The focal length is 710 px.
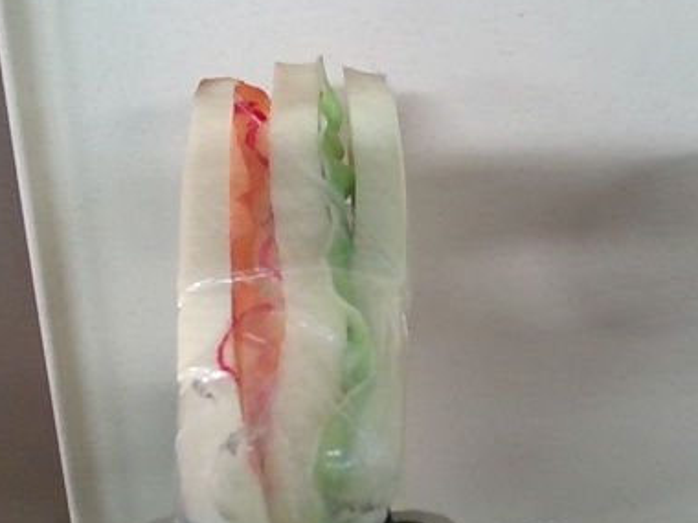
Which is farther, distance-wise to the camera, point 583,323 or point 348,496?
point 583,323

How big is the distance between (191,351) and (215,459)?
18 millimetres

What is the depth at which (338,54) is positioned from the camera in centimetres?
21.4

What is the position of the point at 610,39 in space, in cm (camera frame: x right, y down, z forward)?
(7.9, -6.7, 21.0)

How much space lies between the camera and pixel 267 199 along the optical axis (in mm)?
125

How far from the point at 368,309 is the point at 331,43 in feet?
0.385

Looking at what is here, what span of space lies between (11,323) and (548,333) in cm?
18.2

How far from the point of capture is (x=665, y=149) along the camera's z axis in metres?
0.220

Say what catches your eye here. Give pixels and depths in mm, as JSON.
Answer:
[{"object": "sandwich", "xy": [294, 340], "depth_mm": 118}]

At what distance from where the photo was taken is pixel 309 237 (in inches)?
4.80

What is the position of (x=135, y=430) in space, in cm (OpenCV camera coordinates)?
(-7.5, 5.9, 25.2)

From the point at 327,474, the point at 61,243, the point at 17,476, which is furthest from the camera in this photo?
the point at 17,476

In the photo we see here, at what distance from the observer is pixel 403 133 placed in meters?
0.220

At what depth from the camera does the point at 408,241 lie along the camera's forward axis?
0.756ft

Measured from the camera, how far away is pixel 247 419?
0.115 m

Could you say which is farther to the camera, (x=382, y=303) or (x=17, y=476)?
(x=17, y=476)

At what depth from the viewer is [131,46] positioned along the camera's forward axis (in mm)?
216

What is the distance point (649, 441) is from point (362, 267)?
17.2 centimetres
